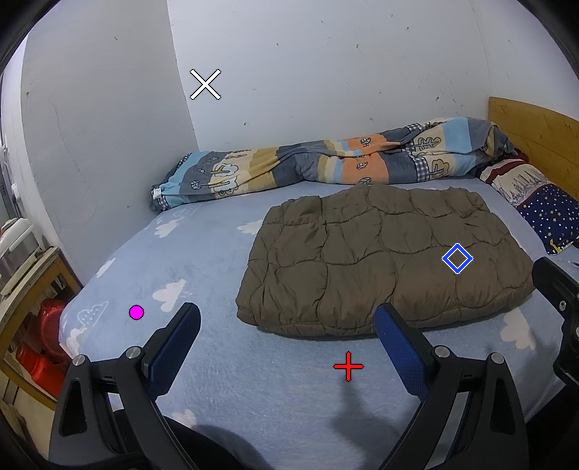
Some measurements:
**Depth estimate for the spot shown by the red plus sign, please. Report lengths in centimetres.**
26.0 cm

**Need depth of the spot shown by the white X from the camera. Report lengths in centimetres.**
101.7 cm

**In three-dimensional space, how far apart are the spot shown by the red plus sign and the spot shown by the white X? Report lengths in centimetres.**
146.5 cm

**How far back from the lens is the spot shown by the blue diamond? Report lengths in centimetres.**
25.8 cm

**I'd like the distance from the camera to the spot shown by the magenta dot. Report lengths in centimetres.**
40.2 cm

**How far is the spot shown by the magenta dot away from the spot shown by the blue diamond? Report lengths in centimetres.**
62.9 cm

